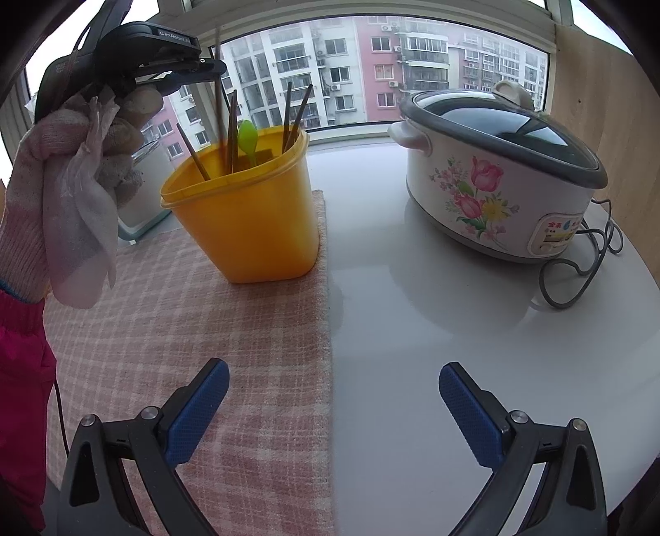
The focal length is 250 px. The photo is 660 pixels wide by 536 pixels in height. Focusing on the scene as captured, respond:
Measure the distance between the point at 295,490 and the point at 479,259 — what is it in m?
0.300

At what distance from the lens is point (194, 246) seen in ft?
1.168

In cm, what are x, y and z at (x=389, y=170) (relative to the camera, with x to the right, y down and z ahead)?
(10.1, -20.5, 40.7)

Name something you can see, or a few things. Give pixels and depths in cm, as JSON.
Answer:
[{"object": "counter", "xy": [433, 330], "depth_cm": 22.4}, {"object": "green spoon", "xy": [248, 136], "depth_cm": 23.0}, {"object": "cloth", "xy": [186, 313], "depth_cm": 27.8}]

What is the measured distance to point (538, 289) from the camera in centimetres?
22.7

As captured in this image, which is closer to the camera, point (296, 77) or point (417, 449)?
point (417, 449)

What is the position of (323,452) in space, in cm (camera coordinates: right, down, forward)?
(-0.7, 12.8, 16.6)

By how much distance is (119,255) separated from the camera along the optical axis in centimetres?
40.2

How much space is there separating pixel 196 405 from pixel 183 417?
1.0 centimetres

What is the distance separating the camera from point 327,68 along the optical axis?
1.291ft

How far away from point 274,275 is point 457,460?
25.5cm

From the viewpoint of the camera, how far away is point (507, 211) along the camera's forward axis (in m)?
0.187

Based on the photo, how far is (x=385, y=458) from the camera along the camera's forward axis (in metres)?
0.164

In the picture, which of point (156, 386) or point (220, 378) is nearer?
point (220, 378)

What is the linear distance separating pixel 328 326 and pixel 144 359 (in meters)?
0.239

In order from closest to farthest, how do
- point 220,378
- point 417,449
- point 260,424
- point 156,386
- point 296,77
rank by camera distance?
point 220,378
point 417,449
point 260,424
point 156,386
point 296,77

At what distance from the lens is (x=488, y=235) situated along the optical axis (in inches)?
8.70

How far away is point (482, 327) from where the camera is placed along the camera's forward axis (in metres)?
0.215
